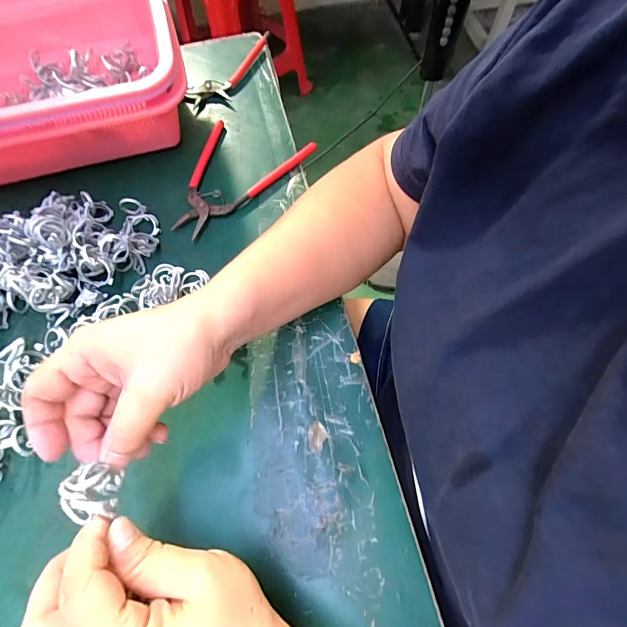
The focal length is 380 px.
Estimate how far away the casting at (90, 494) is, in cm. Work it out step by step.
Edge pixels: (57, 491), (119, 491)
Physical size parallel to the image plane ≈ 3.2 cm
Size in pixels = 119 - 57 = 62 px
Depth = focal length * physical size / size in pixels = 380 * 3.2 / 62 = 19.6 cm
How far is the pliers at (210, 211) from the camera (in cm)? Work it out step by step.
Edge pixels: (192, 235), (317, 144)
Physical size parallel to the image plane ≈ 16.2 cm
Size in pixels = sqrt((317 - 192)^2 + (235 - 144)^2) = 155 px
Depth = focal length * physical size / size in pixels = 380 * 16.2 / 155 = 39.7 cm
